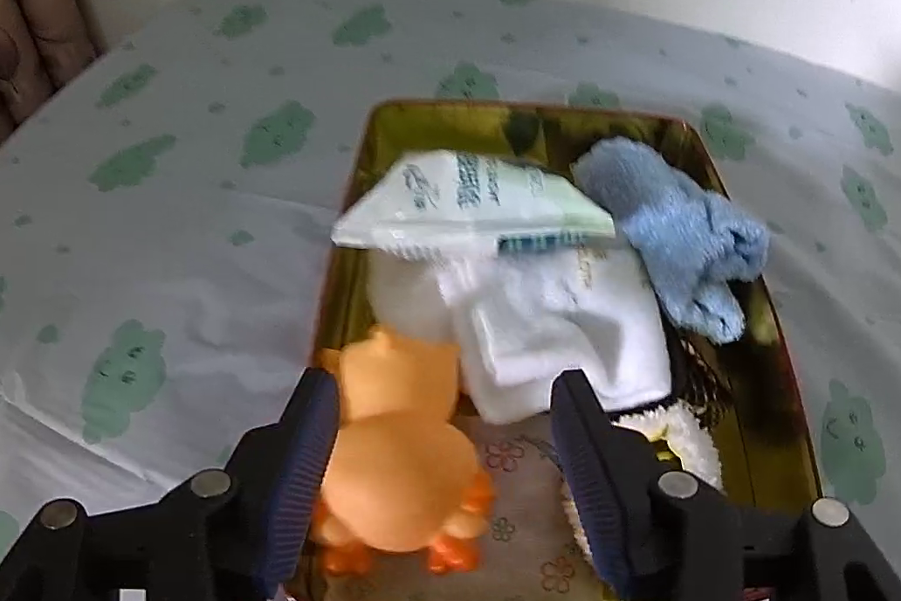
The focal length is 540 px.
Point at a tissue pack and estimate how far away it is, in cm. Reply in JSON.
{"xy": [471, 206], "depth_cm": 19.0}
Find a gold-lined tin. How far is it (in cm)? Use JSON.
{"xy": [770, 412], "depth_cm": 17.6}
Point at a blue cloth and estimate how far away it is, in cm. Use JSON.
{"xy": [680, 237], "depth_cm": 19.0}
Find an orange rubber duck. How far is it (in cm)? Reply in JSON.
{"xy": [396, 473], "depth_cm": 14.2}
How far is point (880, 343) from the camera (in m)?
0.22
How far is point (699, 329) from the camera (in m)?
0.20
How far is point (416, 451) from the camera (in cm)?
14.8
